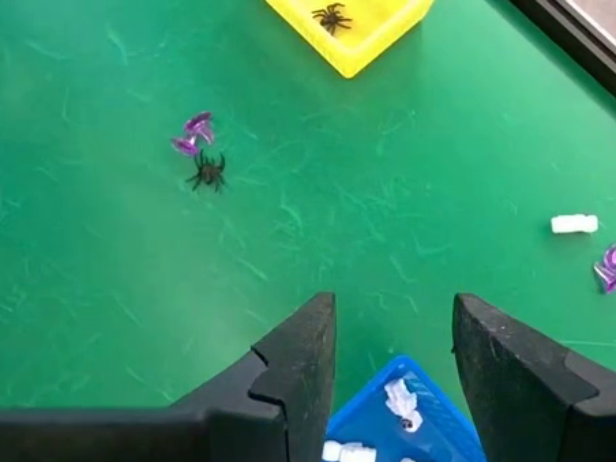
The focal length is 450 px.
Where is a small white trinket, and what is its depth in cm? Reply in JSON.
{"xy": [570, 224], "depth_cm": 32.5}
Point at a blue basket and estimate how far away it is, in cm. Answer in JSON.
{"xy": [442, 443], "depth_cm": 29.6}
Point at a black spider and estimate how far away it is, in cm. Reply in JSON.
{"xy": [209, 171], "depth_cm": 33.3}
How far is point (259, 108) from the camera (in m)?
0.34
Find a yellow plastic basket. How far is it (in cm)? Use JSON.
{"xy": [345, 52], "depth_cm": 30.8}
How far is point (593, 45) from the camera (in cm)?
35.3
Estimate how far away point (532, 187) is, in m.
0.34
